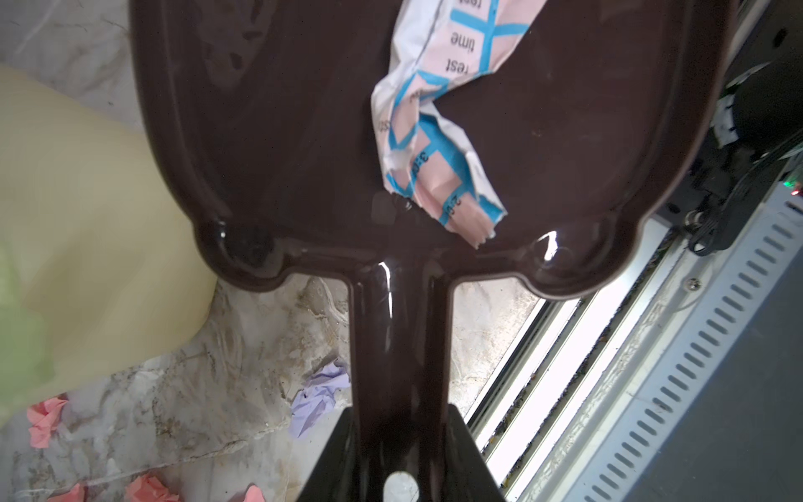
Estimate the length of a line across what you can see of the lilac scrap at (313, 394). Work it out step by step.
True span ~ 3.3 cm
Edge pixels: (304, 385), (329, 410)
Span in pixels = sqrt((329 - 304)**2 + (410 - 385)**2) = 35 px
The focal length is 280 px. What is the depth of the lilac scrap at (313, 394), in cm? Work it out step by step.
Depth = focal length * true span / span in pixels = 280 * 3.3 / 35 = 26.4 cm
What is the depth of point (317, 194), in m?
0.086
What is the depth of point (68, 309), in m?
0.159
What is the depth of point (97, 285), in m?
0.173
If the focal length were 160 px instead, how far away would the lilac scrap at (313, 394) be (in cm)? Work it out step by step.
Depth = focal length * true span / span in pixels = 160 * 3.3 / 35 = 15.1 cm
